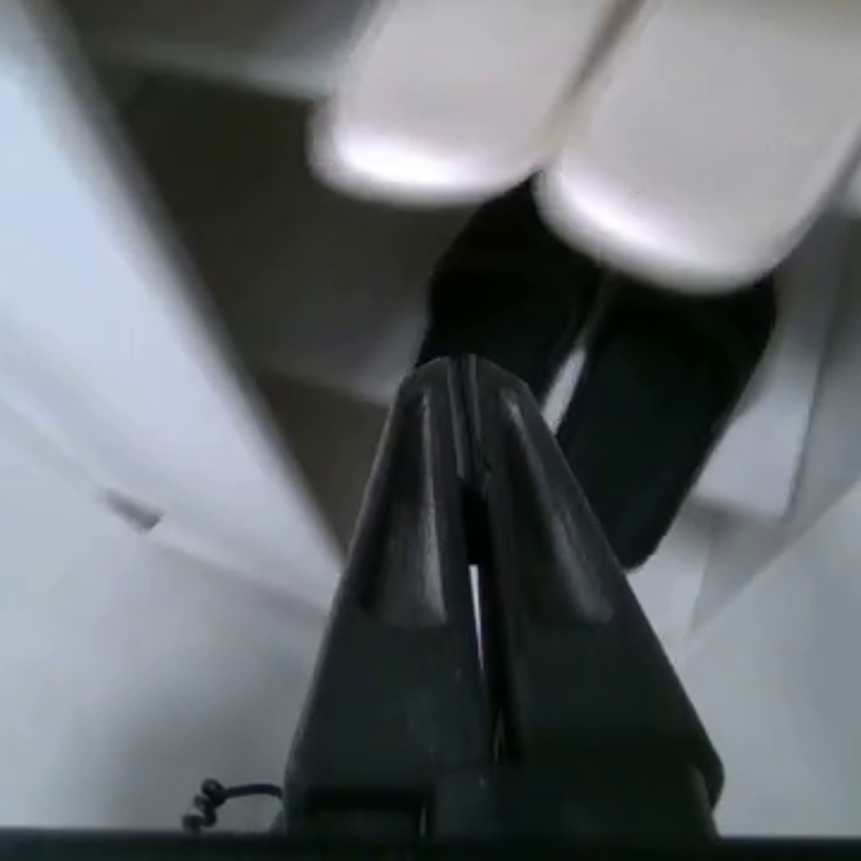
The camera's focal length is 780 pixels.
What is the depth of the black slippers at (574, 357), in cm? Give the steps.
Real size: about 21.1 cm
Opposite edges: (433, 284), (720, 433)
Size in the image = sqrt((720 - 433)^2 + (433 - 284)^2) = 323 px
Depth = focal length * real size / size in the image = 780 * 21.1 / 323 = 51.0 cm
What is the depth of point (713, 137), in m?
0.278
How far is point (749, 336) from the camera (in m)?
0.504
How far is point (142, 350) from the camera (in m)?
0.376
